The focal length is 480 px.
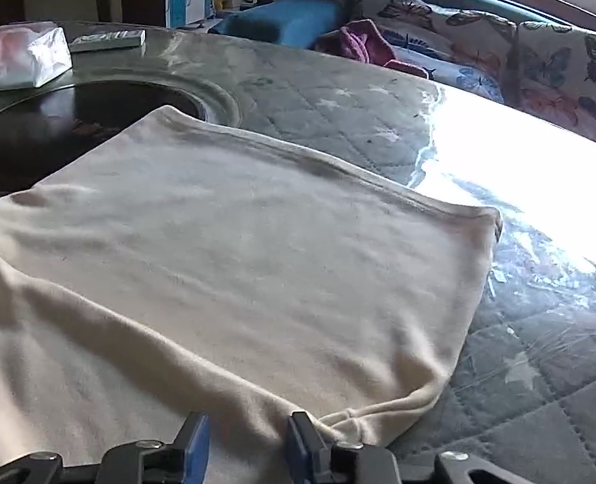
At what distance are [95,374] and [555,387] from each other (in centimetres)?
22.3

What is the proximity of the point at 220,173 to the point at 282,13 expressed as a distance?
4.273ft

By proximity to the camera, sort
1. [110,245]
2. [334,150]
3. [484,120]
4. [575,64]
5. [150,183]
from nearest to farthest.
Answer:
1. [110,245]
2. [150,183]
3. [334,150]
4. [484,120]
5. [575,64]

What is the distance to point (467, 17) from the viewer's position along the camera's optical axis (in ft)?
5.204

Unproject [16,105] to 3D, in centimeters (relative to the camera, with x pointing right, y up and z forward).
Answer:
(-29.0, 15.5, 43.1)

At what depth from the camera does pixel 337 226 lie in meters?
0.285

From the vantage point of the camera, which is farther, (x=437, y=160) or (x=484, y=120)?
(x=484, y=120)

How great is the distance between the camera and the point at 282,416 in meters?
0.163

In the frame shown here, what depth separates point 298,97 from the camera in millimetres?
468

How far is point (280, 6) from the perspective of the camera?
1512mm

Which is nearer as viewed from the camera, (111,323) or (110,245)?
(111,323)

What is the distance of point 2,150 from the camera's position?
35.4 cm

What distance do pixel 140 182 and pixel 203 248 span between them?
8.5 centimetres

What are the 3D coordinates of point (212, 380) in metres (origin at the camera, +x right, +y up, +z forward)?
(-0.033, -0.054, 0.179)

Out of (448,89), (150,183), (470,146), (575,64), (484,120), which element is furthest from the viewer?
(575,64)

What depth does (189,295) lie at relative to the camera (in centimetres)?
22.7

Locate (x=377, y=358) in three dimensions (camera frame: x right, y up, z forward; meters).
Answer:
(0.036, -0.051, 0.208)

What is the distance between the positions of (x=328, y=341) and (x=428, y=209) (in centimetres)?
14.4

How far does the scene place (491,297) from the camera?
10.31 inches

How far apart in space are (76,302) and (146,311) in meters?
0.034

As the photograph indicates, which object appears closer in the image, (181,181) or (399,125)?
(181,181)

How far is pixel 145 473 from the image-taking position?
8.6 cm

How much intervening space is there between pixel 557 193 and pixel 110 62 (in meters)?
0.516
